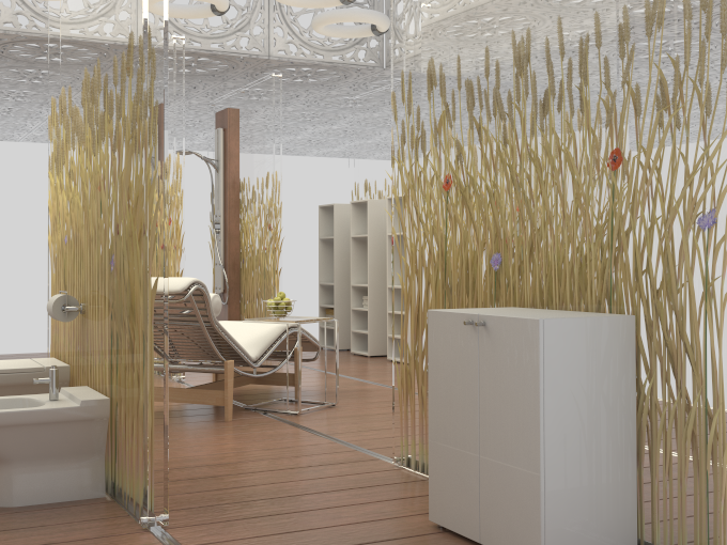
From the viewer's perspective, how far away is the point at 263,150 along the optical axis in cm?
871

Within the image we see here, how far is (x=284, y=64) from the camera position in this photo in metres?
9.05

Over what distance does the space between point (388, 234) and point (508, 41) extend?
16.7ft

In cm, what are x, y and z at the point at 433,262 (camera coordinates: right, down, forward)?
(28, -4, 387)

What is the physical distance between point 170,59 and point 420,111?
12.1 feet

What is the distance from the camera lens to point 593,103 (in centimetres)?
304

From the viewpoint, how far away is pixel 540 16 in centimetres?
326

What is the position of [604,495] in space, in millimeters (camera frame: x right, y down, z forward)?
(703, 650, 2828)

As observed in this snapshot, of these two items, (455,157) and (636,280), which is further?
(455,157)

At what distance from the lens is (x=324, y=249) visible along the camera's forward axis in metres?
9.78

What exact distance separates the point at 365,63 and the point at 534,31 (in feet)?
20.1

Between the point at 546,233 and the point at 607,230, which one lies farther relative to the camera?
the point at 546,233

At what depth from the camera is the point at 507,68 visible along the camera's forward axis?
3.43 m

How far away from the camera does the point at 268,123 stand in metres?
8.60

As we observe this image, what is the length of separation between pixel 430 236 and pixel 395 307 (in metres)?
0.42

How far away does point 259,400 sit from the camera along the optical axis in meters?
6.12

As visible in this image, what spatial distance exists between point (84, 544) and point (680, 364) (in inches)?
74.5

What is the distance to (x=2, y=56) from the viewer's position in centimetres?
850

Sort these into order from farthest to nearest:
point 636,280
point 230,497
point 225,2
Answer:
point 225,2 → point 230,497 → point 636,280

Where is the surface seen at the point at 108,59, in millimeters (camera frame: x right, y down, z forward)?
(-973, -814, 3555)

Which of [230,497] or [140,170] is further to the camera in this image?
[230,497]

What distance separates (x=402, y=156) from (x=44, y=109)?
8.64m

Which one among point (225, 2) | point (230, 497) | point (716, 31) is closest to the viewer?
point (716, 31)
